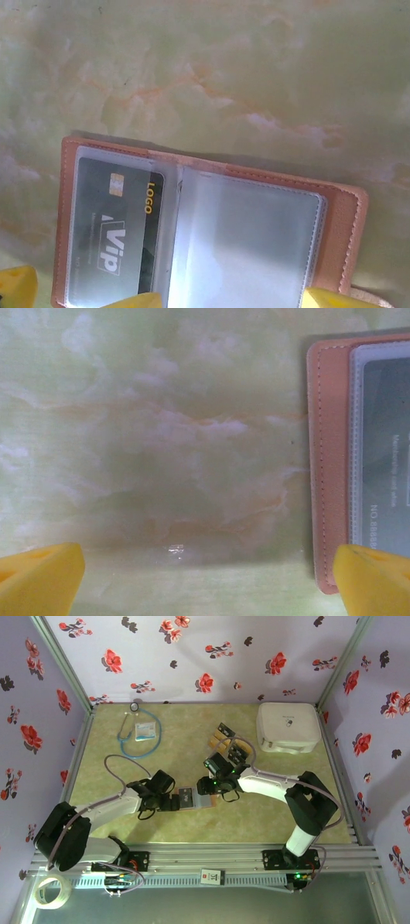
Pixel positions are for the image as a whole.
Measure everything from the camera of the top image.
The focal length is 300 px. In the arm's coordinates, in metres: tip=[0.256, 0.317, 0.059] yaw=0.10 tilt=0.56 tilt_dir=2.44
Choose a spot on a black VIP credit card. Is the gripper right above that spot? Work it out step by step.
Black VIP credit card: at (111, 232)
Where the gripper would land: (269, 265)
Gap right in the picture ≈ -0.084 m
Gap up in the picture ≈ 0.010 m
Picture right, in the arm's axes = (cos(yaw), sin(yaw)) = (cos(0.10), sin(0.10)) = (0.995, 0.100)
Picture up, in the arm's axes = (-sin(yaw), cos(yaw)) = (-0.100, 0.995)
Move = gap right × picture right + gap up × picture up = -0.084 × (0.995, 0.100) + 0.010 × (-0.100, 0.995) = (-0.085, 0.002) m
New position = tip + move = (0.256, 0.317) + (-0.085, 0.002) = (0.171, 0.319) m
Distance to move = √((-0.085)² + 0.002²) = 0.085 m
Lined up (within 0.02 m)? 0.085 ≥ 0.02, so no
